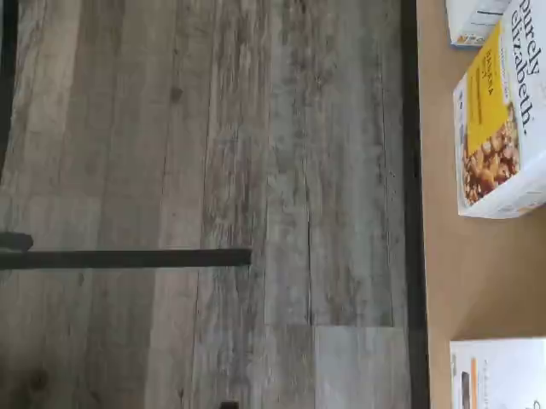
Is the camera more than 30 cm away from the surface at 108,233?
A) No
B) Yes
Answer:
B
